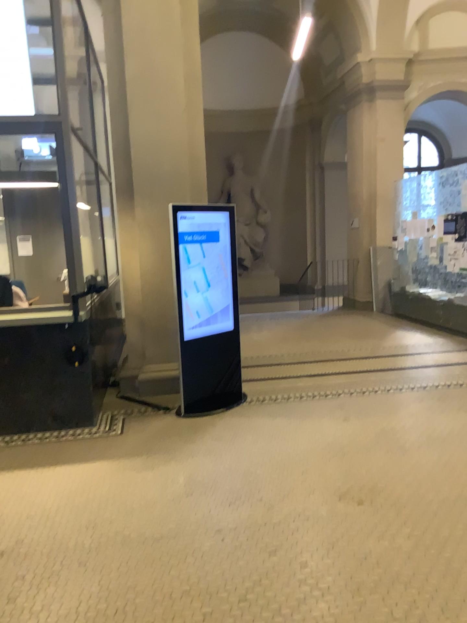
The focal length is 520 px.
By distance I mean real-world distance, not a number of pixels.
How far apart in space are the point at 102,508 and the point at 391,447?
199 cm

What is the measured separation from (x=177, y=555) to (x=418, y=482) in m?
1.54

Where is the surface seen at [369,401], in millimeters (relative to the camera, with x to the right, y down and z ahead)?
(1227, 866, 4609)

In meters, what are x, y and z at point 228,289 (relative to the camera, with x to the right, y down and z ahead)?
(-0.04, -0.14, 4.89)

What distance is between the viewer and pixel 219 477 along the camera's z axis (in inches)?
130

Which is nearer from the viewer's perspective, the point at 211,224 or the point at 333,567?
the point at 333,567

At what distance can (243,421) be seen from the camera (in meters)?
4.28

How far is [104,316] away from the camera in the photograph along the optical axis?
4.32m

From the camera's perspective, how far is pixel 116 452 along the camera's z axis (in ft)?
12.3

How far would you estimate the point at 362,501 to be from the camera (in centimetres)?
293

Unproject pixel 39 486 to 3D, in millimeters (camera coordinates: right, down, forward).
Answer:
(-1233, 1159, 3281)

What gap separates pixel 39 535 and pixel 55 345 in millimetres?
1788

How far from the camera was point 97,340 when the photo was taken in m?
4.34

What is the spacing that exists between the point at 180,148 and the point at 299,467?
3175 mm

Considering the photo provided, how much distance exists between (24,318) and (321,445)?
2.52 metres

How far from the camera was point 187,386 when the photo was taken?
4434 millimetres

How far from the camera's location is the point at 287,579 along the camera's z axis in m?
2.31

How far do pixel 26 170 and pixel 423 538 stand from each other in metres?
4.11

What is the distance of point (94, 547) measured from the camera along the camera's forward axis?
2.59 m

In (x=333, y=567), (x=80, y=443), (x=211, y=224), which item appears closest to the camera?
(x=333, y=567)

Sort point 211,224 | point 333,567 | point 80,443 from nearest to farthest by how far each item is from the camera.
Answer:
point 333,567 < point 80,443 < point 211,224
